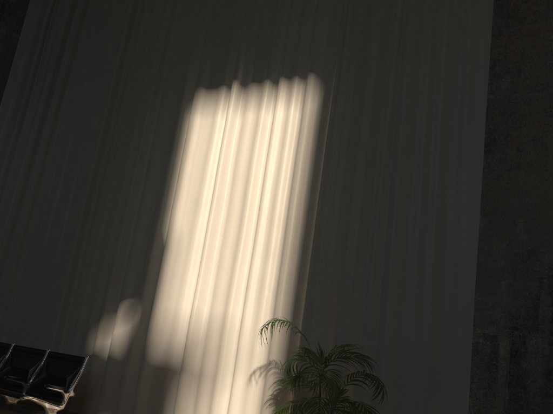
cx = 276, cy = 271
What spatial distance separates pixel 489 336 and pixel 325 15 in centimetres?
416

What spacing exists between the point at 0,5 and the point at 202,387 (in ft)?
29.0

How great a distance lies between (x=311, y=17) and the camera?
19.2ft

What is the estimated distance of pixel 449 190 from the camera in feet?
15.1

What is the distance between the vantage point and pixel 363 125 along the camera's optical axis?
17.0 ft

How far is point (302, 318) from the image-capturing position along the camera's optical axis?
15.9 feet

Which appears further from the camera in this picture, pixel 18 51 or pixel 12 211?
pixel 18 51

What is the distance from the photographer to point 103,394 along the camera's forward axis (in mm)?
5744

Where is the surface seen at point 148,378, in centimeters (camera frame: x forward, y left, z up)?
(555, 149, -126)

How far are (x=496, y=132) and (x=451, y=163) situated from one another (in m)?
0.58

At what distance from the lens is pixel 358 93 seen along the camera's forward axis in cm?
530

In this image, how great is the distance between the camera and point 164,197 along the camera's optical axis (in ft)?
20.0

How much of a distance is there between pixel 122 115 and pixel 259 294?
3626 mm

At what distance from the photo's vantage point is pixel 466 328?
4.31 meters

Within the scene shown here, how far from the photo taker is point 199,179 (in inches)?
235

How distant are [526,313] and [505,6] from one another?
326 cm

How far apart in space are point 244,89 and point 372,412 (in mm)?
4177

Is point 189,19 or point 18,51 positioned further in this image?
point 18,51

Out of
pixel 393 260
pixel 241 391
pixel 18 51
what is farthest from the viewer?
pixel 18 51

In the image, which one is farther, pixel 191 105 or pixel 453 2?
pixel 191 105

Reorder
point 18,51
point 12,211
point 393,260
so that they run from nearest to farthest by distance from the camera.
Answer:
point 393,260
point 12,211
point 18,51

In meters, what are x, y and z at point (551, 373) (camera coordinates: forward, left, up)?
(4.07, -2.36, -0.88)

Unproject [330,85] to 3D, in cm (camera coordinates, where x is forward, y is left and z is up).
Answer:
(550, -63, 215)
